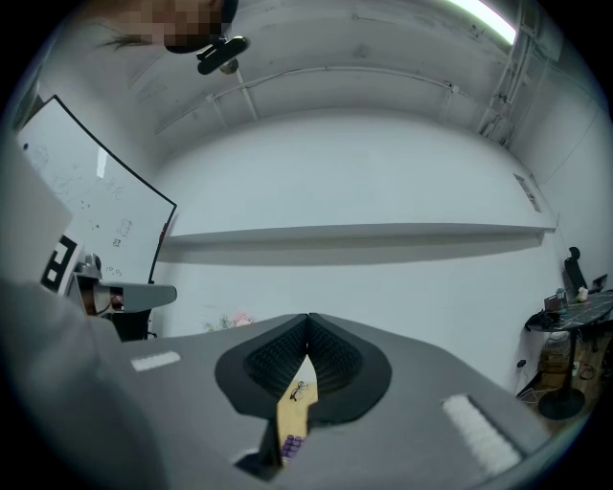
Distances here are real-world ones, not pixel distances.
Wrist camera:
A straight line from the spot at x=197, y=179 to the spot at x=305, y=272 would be 121.2 centimeters long.
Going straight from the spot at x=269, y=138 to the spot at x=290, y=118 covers 44.6 centimeters.
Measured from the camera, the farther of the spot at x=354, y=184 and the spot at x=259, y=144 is the spot at x=259, y=144.
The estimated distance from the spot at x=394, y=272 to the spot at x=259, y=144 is 139.3 centimeters.
